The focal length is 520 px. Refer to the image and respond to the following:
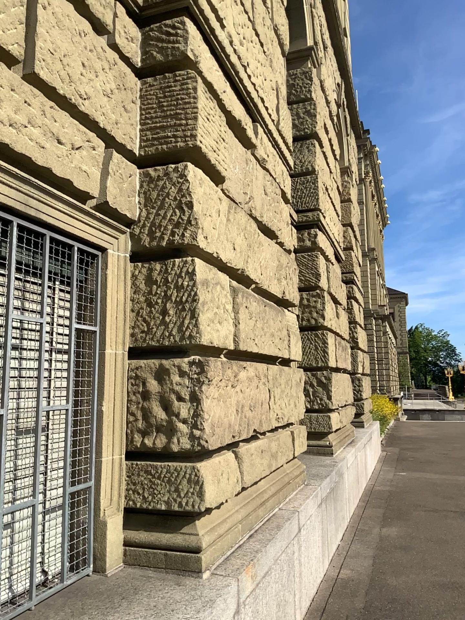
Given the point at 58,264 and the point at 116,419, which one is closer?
the point at 58,264

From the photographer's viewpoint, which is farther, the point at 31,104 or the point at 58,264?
the point at 58,264

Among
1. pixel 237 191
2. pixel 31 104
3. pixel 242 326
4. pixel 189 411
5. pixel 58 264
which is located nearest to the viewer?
pixel 31 104

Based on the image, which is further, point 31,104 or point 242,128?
point 242,128

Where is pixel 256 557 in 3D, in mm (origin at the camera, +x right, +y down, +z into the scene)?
(133, 1339, 2725)

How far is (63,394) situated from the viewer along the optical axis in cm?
236

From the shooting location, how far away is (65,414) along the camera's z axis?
237 centimetres

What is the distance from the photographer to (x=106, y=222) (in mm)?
2539

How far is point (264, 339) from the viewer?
3.58 metres

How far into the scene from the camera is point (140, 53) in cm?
277

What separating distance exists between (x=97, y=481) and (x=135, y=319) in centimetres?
79

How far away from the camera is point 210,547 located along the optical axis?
252 cm

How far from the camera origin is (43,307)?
7.34ft

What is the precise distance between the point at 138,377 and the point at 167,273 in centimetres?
54

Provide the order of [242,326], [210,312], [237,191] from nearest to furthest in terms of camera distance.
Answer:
[210,312]
[242,326]
[237,191]

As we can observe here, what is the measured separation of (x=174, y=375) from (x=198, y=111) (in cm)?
141

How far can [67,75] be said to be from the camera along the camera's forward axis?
2219mm

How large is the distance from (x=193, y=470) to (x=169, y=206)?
1.31m

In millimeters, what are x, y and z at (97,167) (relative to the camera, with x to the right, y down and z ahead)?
(-629, -636, 2412)

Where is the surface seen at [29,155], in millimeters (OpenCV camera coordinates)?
(-768, -563, 1959)

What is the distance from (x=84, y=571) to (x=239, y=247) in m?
1.98

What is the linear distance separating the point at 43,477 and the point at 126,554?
1.84ft

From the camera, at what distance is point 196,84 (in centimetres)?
282
